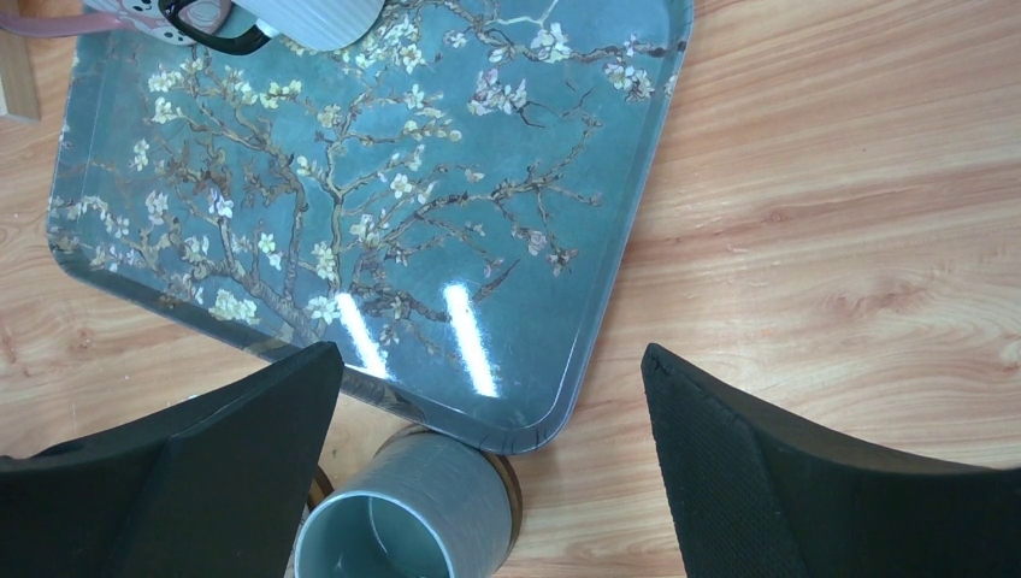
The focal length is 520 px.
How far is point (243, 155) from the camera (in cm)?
37.5
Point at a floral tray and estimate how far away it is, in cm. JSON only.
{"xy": [370, 195], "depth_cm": 34.7}
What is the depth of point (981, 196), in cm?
26.0
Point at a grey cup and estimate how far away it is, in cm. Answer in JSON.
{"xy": [444, 526], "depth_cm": 25.4}
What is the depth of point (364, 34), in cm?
34.5
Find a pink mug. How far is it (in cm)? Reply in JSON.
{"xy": [69, 24], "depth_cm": 37.3}
